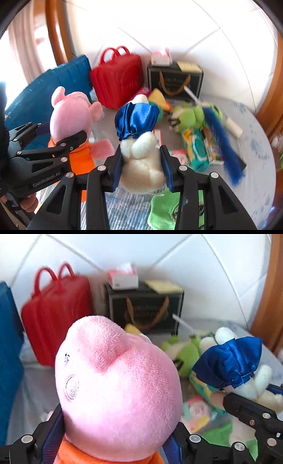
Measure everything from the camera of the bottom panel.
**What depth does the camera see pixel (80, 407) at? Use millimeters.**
86 millimeters

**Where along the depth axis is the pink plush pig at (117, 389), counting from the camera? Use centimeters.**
8.1 centimeters

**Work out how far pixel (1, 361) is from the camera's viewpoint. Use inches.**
9.7 inches

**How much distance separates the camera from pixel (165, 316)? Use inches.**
23.1 inches

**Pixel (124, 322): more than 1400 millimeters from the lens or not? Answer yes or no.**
no

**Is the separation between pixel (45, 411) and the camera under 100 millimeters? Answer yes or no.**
no

